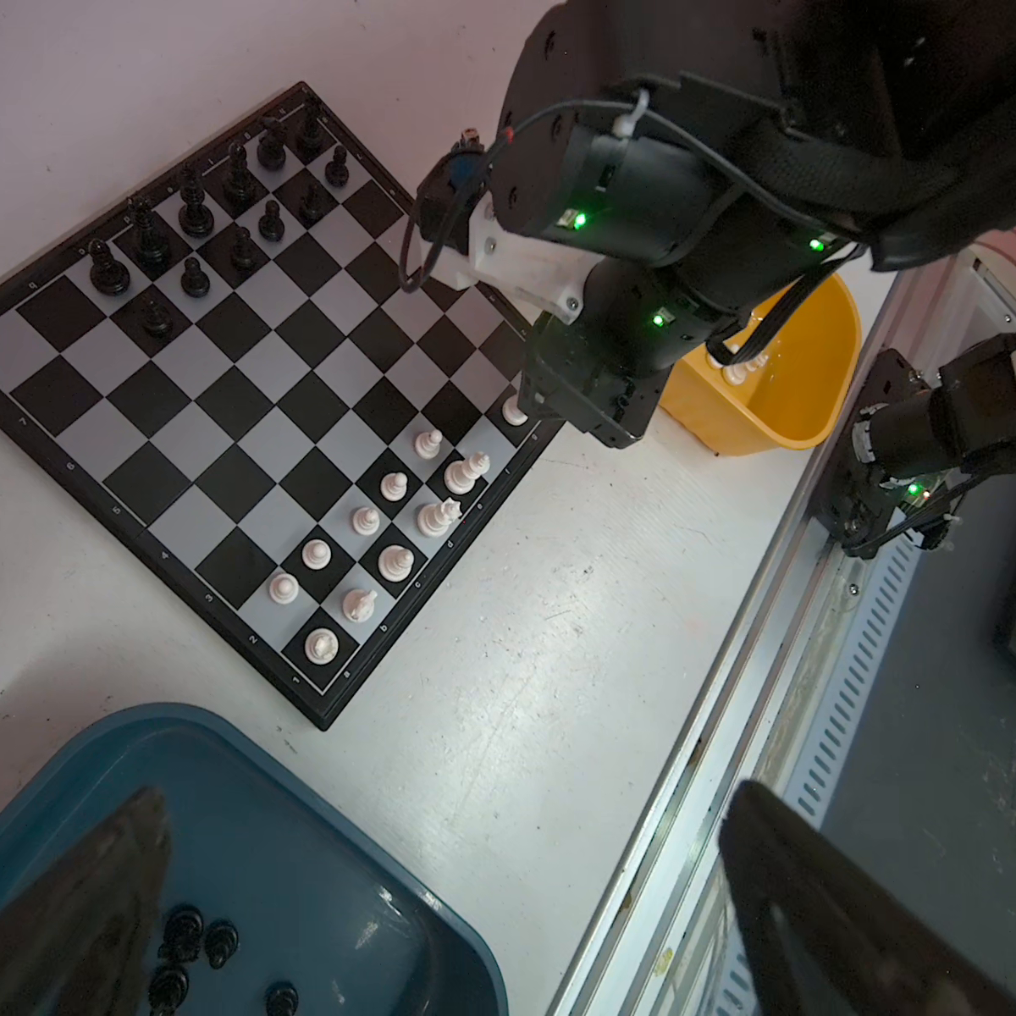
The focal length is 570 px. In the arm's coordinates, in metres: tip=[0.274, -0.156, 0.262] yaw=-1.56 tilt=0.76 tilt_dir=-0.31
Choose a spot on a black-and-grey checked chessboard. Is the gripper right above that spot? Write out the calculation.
Black-and-grey checked chessboard: pixel (221, 435)
Where the gripper would land: (309, 707)
Gap right in the image: about -0.057 m
Gap up in the image: about 0.142 m
Image right, in the arm's axes = (cos(yaw), sin(yaw)) = (cos(-1.56), sin(-1.56)) = (0.011, -1.000)
Image up, in the arm's axes = (-sin(yaw), cos(yaw)) = (1.000, 0.011)
Move = gap right * image right + gap up * image up = -0.057 * (0.011, -1.000) + 0.142 * (1.000, 0.011) = (0.141, 0.059) m
Target = tip + move = (0.274, -0.156) + (0.141, 0.059) = (0.415, -0.097) m
Distance to move = sqrt(0.141^2 + 0.059^2) = 0.153 m
Lined up (within 0.02 m)? 0.153 >= 0.02, so no
